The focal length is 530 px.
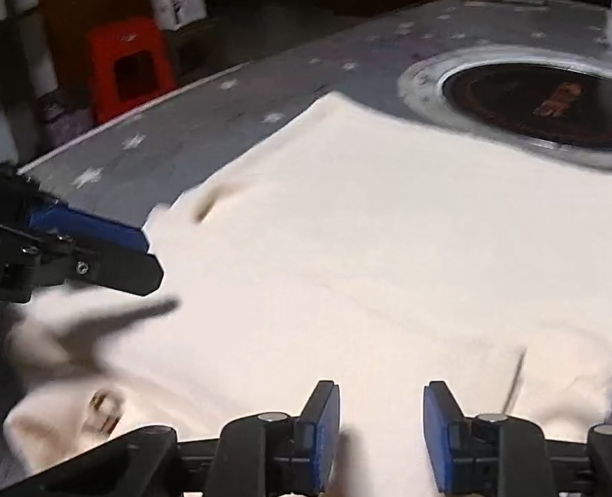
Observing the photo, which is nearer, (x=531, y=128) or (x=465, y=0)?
(x=531, y=128)

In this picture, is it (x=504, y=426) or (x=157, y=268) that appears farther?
(x=157, y=268)

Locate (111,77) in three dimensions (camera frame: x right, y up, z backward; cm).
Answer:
(-75.9, 65.1, -188.7)

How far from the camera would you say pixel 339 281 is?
0.263 meters

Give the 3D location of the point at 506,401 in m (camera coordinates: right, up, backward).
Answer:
(0.069, -0.054, -0.173)

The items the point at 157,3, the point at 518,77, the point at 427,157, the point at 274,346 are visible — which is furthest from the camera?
the point at 157,3

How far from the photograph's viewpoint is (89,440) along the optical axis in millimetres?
187

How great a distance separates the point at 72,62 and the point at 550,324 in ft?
7.147

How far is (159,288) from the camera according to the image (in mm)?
252

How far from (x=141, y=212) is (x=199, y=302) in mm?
134

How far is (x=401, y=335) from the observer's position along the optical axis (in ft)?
0.673

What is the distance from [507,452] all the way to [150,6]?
8.034ft

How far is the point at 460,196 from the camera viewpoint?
31.4cm

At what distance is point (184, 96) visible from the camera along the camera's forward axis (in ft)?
1.772

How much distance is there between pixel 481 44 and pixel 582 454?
2.091 feet

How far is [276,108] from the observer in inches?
18.78

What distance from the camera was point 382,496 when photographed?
0.518 feet

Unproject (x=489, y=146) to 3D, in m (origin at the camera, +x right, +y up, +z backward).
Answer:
(0.129, 0.073, -0.360)

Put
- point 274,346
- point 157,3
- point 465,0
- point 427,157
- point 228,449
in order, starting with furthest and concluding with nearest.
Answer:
point 157,3 → point 465,0 → point 427,157 → point 274,346 → point 228,449

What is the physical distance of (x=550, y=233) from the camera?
27.3 centimetres

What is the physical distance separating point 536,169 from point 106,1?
2195 mm

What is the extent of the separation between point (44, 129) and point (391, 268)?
1807mm

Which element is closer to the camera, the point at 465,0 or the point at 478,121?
the point at 478,121
